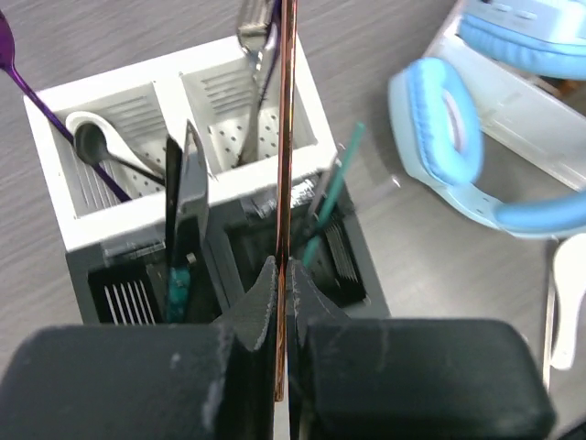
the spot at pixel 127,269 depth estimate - 27.7 centimeters
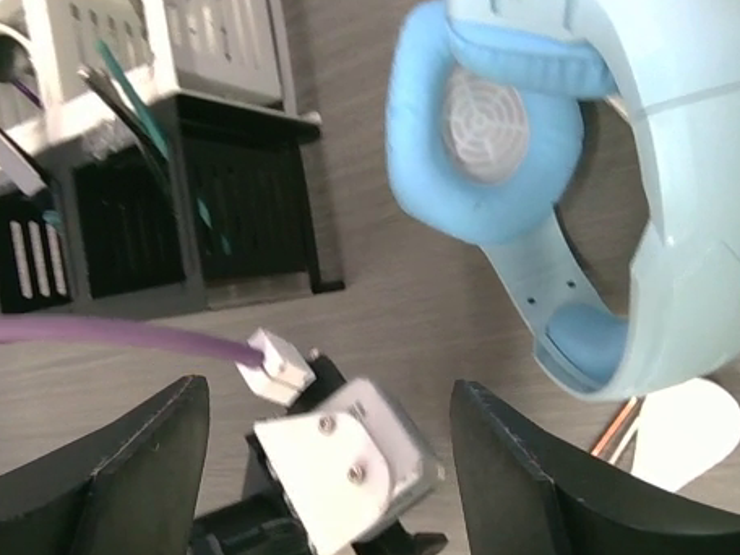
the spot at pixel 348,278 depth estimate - 41.6 centimeters
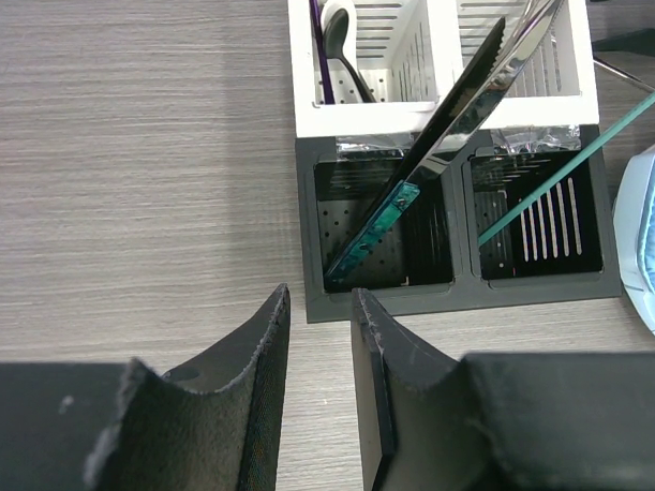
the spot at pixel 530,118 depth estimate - 25.1 centimeters
